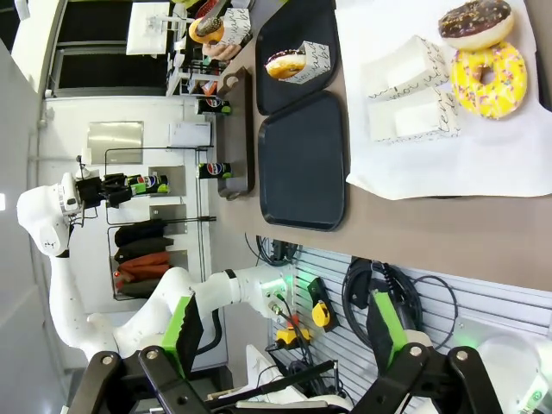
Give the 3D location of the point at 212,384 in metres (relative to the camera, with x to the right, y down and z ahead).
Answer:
(-1.274, 3.405, 5.487)

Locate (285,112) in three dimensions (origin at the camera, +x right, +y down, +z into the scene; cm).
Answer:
(2.0, -23.3, 69.8)

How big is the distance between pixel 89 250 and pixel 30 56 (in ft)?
9.45

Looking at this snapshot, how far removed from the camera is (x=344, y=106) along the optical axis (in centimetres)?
52.3

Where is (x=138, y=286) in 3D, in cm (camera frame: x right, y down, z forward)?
(-217.6, 115.8, 449.8)

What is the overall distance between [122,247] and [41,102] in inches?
95.81

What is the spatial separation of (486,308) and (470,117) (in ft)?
1.08

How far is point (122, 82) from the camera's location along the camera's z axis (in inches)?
147.85

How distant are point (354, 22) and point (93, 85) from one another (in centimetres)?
435.4

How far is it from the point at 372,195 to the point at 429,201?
113 mm

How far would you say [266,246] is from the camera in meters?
1.10

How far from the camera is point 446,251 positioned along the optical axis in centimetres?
36.8

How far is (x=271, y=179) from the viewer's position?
78.9cm

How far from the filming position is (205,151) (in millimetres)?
4811

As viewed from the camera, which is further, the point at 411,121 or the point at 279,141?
the point at 279,141

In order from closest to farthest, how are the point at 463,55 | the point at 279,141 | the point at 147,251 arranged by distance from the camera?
the point at 463,55 → the point at 279,141 → the point at 147,251

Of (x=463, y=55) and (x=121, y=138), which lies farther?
(x=121, y=138)

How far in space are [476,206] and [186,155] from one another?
470.5cm

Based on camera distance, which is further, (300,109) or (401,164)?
(300,109)

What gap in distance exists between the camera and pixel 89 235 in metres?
3.97

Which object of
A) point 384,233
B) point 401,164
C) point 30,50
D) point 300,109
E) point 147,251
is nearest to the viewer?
point 401,164

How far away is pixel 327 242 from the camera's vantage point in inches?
23.68

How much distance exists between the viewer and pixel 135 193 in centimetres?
71.8
